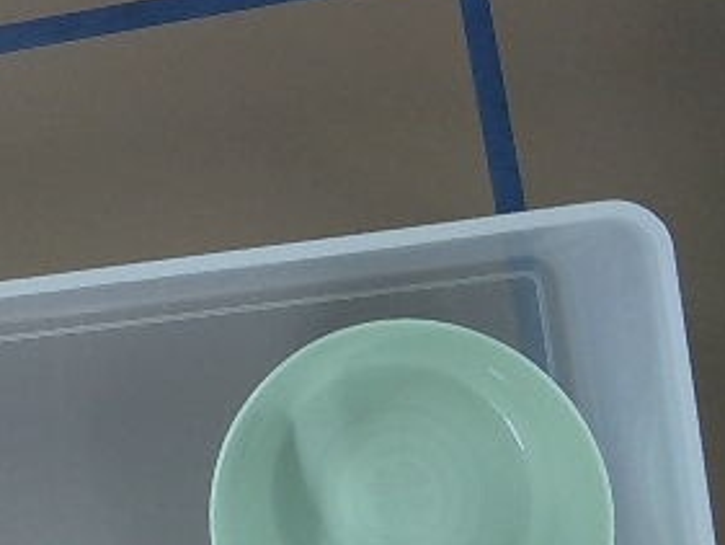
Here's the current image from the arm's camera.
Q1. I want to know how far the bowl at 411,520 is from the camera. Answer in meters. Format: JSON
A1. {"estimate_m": 0.411}

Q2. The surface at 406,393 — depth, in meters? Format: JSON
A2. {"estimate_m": 0.411}

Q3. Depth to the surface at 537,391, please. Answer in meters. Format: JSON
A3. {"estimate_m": 0.385}

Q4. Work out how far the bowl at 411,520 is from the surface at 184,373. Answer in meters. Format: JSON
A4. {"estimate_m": 0.091}

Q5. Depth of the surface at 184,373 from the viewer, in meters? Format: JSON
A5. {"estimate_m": 0.411}

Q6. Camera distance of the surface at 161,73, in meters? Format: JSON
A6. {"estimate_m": 0.413}

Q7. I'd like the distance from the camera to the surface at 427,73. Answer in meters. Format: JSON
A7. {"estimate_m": 0.417}

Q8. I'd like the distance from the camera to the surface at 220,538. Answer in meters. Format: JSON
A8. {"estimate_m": 0.378}

